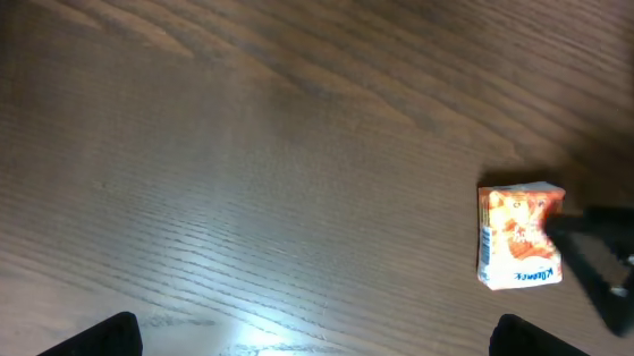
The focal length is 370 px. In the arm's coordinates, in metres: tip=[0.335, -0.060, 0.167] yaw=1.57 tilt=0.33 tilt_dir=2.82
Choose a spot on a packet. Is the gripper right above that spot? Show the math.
Packet: at (518, 264)
Going straight down, the gripper lands at: (286, 216)
Error right in the image ≈ 0.164 m
Error up in the image ≈ -0.032 m
Image right, in the arm's axes = (cos(yaw), sin(yaw)) = (cos(1.57), sin(1.57)) = (0.001, 1.000)
Image up, in the arm's axes = (-sin(yaw), cos(yaw)) = (-1.000, 0.001)
Move = error right × image right + error up × image up = 0.164 × (0.001, 1.000) + (-0.032) × (-1.000, 0.001) = (0.032, 0.164) m
Target = tip + move = (0.335, -0.060) + (0.032, 0.164) = (0.367, 0.104) m
Length of the move = √(0.032² + 0.164²) = 0.167 m
Lined up (within 0.02 m)? 0.167 ≥ 0.02, so no
